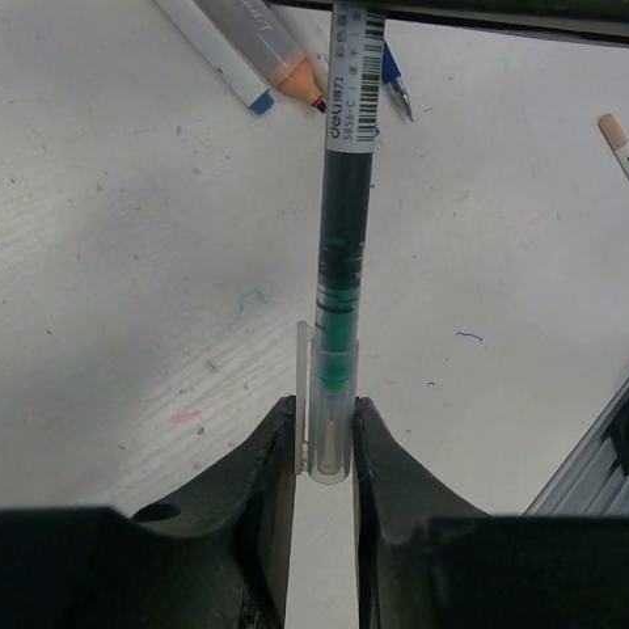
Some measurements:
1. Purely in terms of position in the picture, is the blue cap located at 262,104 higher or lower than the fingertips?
In the picture, the blue cap located at 262,104 appears higher than the fingertips.
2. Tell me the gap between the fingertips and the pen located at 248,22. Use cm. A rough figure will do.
Distance is 18cm.
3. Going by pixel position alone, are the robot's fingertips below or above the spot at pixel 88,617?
In the picture, the robot's fingertips are above the spot at pixel 88,617.
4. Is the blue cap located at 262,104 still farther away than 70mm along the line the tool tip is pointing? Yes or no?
yes
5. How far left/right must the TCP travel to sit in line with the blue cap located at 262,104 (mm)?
35mm to the left or so.
